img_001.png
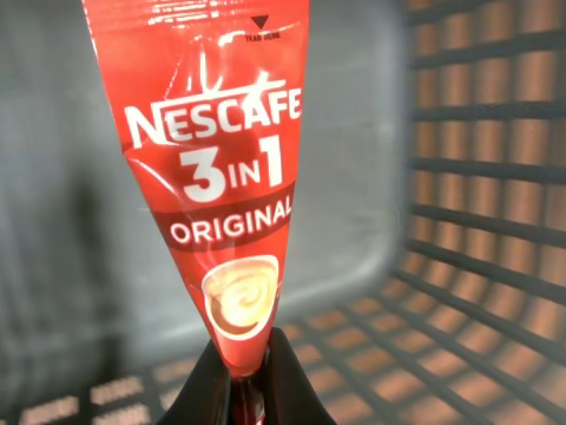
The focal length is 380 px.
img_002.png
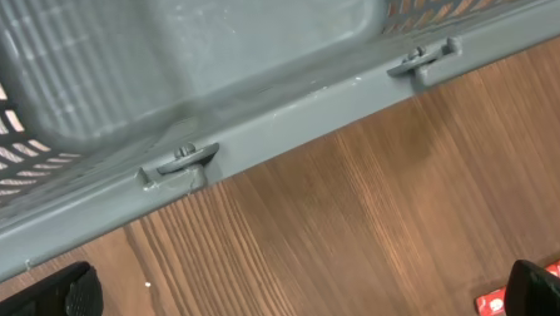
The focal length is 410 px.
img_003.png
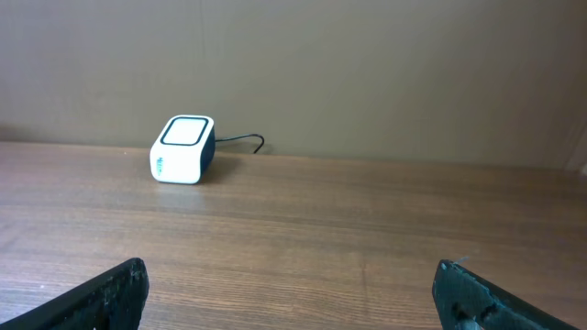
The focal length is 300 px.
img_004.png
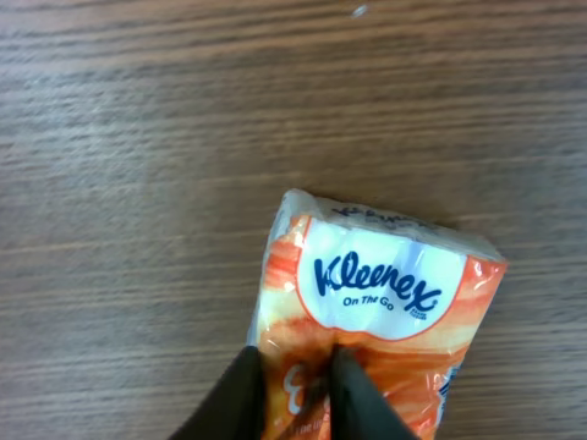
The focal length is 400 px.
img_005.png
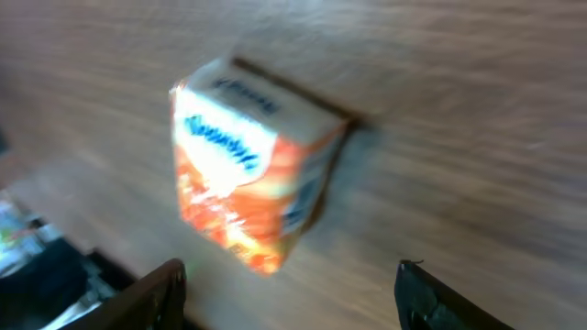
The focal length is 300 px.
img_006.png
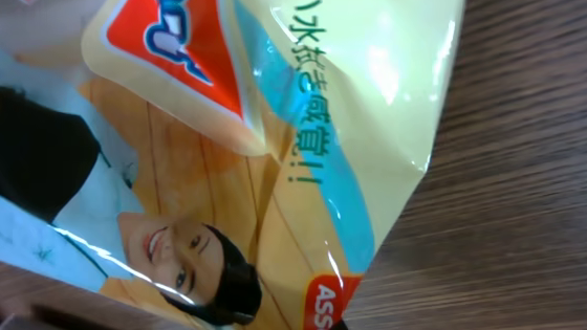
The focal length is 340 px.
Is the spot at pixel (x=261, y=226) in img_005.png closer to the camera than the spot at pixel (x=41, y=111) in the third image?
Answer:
Yes.
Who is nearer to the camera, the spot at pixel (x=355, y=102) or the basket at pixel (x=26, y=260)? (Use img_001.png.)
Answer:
basket at pixel (x=26, y=260)
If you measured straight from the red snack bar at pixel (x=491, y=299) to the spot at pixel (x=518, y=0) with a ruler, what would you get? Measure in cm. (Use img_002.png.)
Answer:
41.1
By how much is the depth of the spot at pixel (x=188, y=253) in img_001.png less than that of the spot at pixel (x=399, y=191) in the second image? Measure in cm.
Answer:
39.0
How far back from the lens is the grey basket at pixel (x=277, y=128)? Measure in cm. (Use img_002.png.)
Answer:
15.9
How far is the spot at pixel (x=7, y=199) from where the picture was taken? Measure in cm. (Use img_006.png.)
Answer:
8.6
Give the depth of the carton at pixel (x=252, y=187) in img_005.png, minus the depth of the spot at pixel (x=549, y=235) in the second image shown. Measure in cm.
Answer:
-40.1
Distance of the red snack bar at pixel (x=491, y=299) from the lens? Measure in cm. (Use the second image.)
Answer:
47.8
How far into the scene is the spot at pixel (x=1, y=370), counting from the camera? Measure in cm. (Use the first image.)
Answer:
20.2
